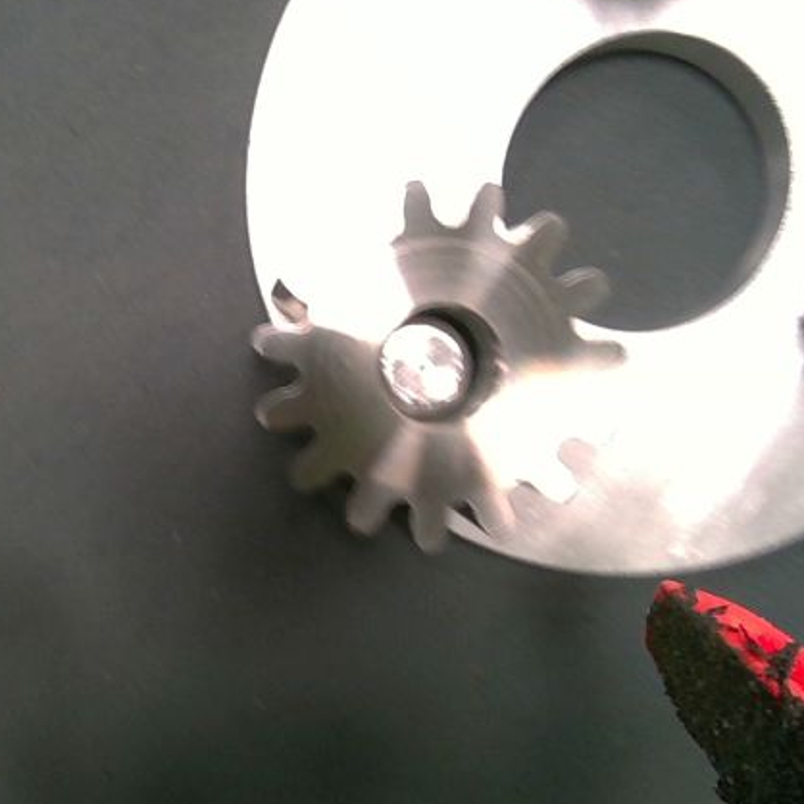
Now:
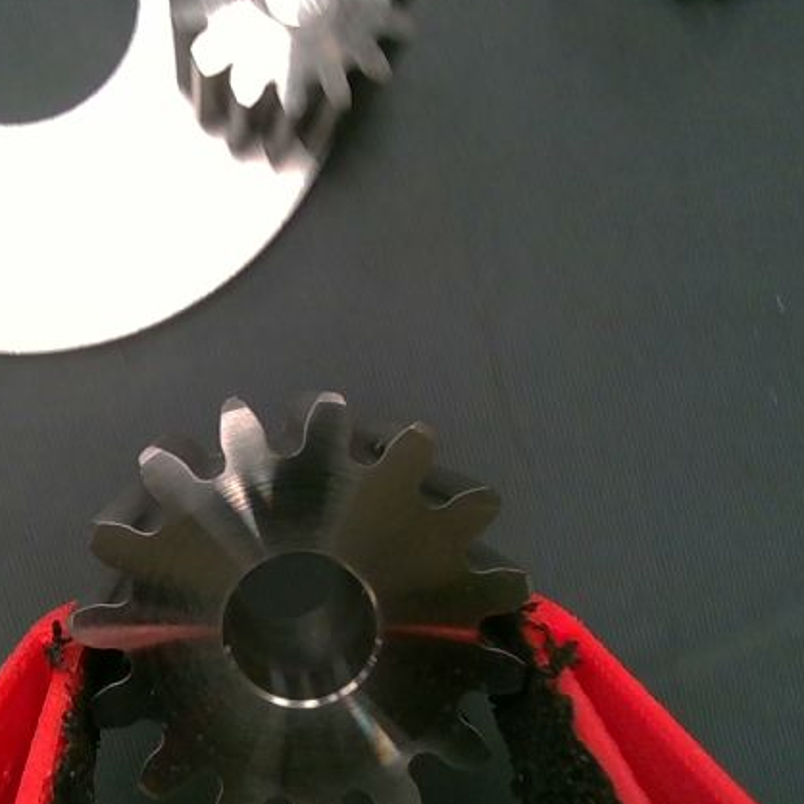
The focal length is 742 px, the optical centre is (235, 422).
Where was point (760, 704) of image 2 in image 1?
out of view
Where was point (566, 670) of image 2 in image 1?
on the gripper
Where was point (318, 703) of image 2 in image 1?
moved
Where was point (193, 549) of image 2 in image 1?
moved
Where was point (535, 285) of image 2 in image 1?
out of view
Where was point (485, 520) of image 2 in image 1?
on the gripper
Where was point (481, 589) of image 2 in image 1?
on the gripper
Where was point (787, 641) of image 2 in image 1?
out of view
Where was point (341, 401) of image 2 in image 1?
moved
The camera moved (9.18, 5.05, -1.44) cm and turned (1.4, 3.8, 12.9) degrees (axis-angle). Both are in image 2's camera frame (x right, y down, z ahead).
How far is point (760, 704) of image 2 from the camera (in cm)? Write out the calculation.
Same point in image 1: out of view, so can't triangulate
Depth ≈ 17.1 cm
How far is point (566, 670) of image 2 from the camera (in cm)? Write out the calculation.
Same point in image 1: it moves with the camera, so can't triangulate
Depth ≈ 7.5 cm
